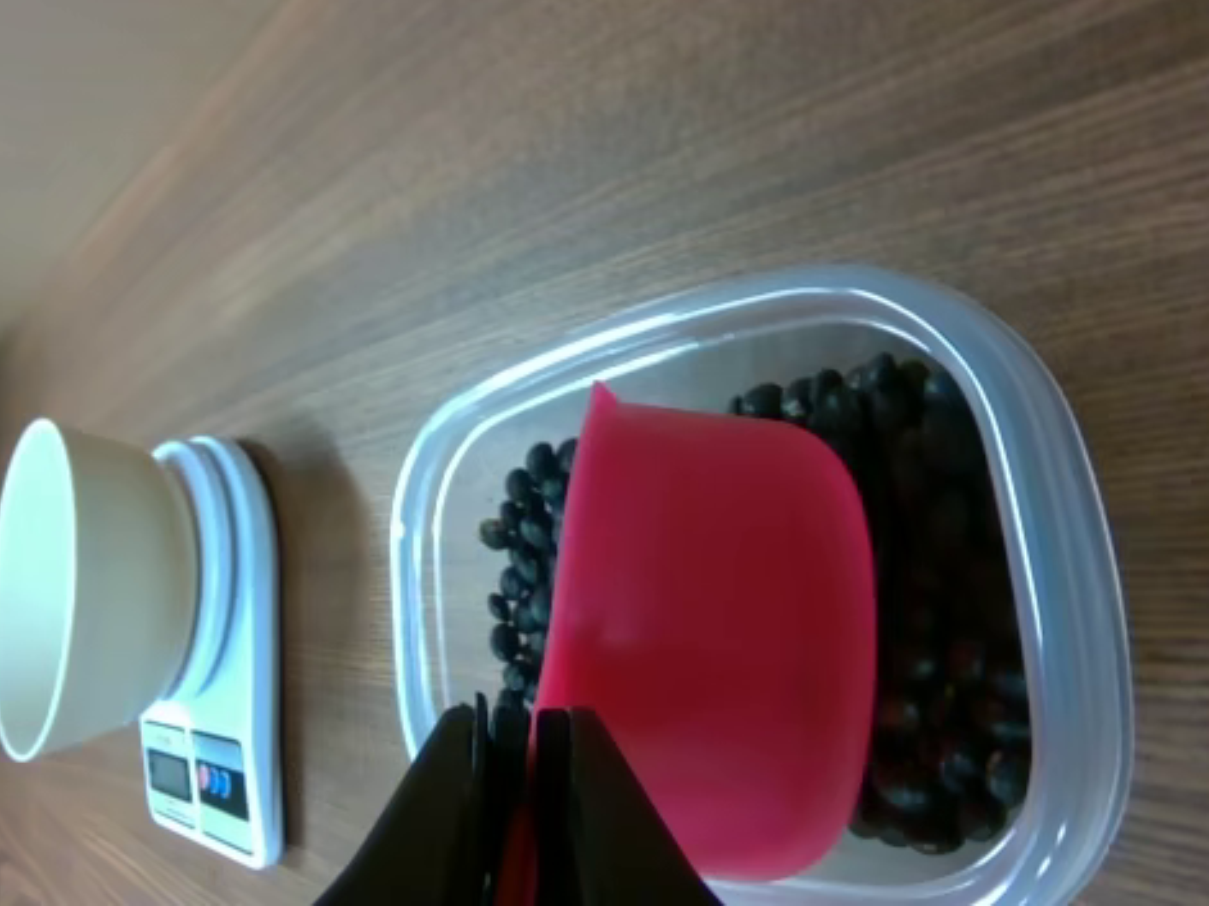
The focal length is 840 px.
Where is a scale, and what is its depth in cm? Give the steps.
Location: (211, 768)
Edge pixels: (206, 437), (211, 848)
Size in pixels = sqrt((211 - 206)**2 + (848 - 437)**2) = 411 px
Physical size ~ 21.5 cm
Distance = focal length * physical size / size in pixels = 840 * 21.5 / 411 = 43.9 cm
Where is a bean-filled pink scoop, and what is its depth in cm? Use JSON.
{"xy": [714, 619], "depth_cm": 12.4}
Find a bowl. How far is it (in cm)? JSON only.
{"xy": [771, 327], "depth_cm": 16.5}
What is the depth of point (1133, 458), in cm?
16.6
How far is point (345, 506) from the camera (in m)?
0.389
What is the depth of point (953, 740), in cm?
13.9
